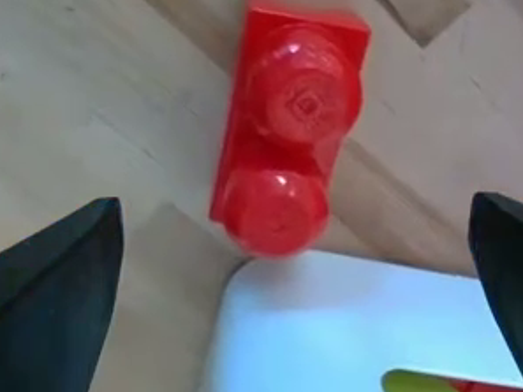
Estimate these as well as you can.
To fit around the small red brick located at <293, 123>, the fingers should spread 30 millimetres.
Measured end to end, the small red brick located at <293, 123> is approximately 63 millimetres.
The image puts the small red brick located at <293, 123> at a depth of 136 millimetres.
